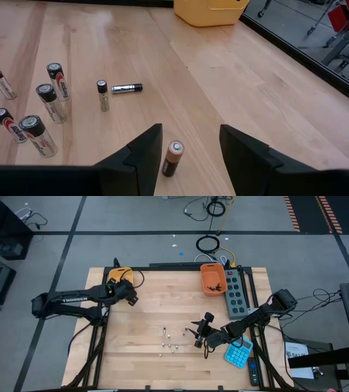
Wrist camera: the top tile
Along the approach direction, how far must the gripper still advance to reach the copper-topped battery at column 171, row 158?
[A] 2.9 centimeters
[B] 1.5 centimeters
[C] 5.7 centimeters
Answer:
[A]
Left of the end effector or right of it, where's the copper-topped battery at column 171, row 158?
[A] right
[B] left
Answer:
[B]
